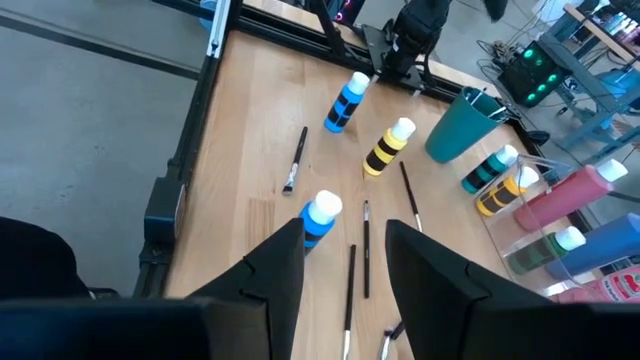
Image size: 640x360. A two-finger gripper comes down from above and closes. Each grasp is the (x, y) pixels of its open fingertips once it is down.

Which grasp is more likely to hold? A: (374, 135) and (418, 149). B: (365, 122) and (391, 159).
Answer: A

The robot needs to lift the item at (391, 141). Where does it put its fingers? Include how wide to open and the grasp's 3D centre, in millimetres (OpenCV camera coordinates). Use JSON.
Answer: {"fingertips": [[383, 121], [408, 156]], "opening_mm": 67, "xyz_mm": [109, -55, 461]}

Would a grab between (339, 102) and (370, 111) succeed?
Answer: No

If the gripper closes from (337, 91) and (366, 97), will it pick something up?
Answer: Yes

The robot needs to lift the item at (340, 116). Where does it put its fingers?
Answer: [[336, 85], [367, 103]]

